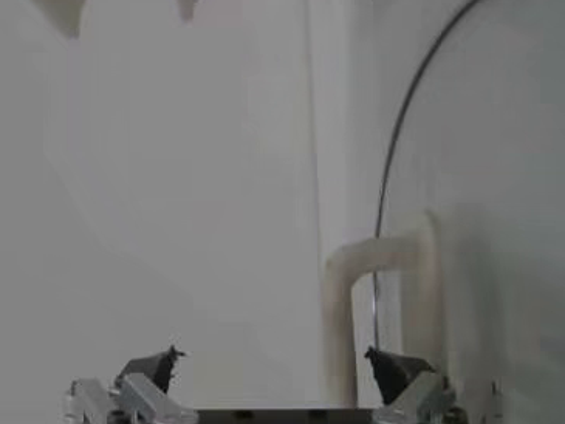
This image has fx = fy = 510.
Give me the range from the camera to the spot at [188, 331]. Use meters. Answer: 0.497 meters
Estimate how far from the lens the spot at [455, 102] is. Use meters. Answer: 0.257 meters
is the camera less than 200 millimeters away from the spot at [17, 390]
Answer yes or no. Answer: No
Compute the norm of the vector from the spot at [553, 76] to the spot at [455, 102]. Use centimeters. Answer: 7.0 centimeters
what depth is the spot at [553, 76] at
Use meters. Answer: 0.188 meters
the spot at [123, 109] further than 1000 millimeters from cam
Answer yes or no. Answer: No
